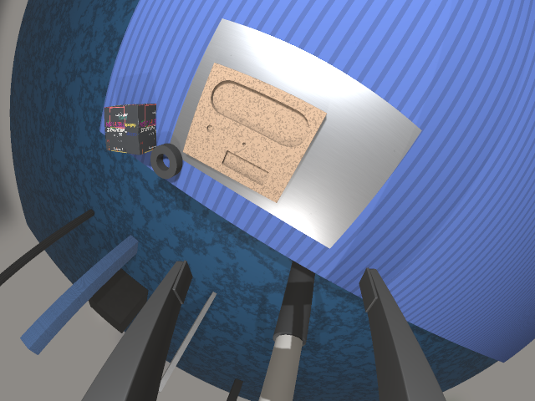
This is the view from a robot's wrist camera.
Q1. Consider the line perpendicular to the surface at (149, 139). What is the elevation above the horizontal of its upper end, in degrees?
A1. 0 degrees

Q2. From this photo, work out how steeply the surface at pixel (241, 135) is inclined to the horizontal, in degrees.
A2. 0 degrees

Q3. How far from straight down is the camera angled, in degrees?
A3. 28 degrees

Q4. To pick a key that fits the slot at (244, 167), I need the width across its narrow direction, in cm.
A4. 2.5 cm

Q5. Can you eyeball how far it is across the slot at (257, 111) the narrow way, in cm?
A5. 5.4 cm

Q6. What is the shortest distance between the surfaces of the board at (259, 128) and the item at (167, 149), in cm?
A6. 1.7 cm

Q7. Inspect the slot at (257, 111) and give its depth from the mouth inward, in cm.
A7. 0.7 cm

